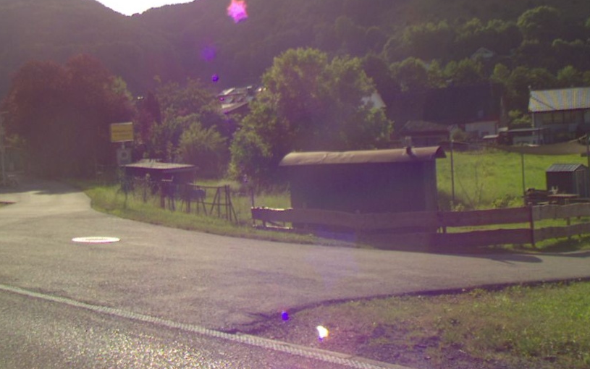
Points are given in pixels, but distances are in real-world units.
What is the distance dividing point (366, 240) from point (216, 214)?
8.29 meters

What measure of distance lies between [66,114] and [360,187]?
41.0 metres

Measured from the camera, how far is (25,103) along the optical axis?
56594 mm

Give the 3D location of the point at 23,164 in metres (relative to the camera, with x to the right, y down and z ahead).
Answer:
(-26.52, -1.86, 68.46)

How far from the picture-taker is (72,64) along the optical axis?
55527 mm

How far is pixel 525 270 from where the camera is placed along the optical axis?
38.9ft

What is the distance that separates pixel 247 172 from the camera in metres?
46.3

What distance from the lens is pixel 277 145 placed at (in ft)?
140

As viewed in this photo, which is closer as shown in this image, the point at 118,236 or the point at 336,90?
the point at 118,236

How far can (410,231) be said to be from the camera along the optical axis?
16.8m

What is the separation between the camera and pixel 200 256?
10991 millimetres

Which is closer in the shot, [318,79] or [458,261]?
[458,261]

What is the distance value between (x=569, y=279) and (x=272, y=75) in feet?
114

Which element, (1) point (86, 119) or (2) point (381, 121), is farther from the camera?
(1) point (86, 119)

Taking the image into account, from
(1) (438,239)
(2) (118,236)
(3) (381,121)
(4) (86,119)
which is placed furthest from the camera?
(4) (86,119)

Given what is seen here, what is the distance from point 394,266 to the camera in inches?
439

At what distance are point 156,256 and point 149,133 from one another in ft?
174

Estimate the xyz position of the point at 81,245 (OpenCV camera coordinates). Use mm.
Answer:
(-3634, 1011, 12097)

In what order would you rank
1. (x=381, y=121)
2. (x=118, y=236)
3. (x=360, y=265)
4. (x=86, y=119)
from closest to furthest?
1. (x=360, y=265)
2. (x=118, y=236)
3. (x=381, y=121)
4. (x=86, y=119)

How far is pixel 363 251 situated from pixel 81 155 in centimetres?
4270

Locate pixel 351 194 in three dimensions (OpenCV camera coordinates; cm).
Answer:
(130, 20, 1720)

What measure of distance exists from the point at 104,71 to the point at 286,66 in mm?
19073

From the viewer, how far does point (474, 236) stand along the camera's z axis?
19537 mm
